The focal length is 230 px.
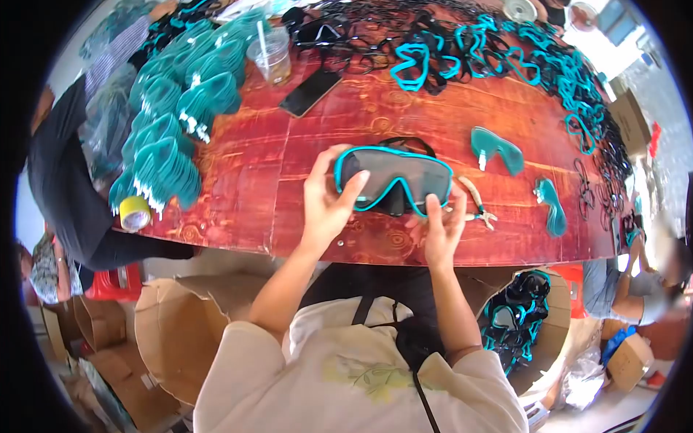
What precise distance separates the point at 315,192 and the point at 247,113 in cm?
35.0

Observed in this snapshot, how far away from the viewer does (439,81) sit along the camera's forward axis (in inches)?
17.78

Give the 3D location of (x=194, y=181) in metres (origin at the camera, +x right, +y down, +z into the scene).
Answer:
(-0.331, -0.077, 0.403)

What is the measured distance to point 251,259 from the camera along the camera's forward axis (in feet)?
3.467

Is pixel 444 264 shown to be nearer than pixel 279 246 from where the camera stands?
Yes

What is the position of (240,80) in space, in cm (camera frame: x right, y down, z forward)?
(-27.0, -33.9, 44.1)

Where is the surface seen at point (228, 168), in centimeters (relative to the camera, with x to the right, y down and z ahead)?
(-26.1, -10.7, 43.7)

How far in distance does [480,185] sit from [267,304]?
0.470 metres

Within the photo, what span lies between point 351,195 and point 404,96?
1.136 feet

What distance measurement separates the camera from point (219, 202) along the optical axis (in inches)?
16.79

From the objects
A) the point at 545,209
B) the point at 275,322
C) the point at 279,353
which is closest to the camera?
the point at 279,353

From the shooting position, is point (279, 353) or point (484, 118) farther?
point (484, 118)

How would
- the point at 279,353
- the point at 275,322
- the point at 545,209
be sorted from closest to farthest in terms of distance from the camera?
the point at 279,353 → the point at 275,322 → the point at 545,209

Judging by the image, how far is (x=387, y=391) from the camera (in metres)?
0.200

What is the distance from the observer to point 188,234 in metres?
0.414

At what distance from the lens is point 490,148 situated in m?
0.417

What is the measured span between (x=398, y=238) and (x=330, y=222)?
181mm

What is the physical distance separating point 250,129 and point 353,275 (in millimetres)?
427

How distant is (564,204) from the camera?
398mm

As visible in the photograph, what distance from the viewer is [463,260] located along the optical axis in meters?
0.393

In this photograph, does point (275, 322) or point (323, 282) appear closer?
point (275, 322)

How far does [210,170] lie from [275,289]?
0.325 m

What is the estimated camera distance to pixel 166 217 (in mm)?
420
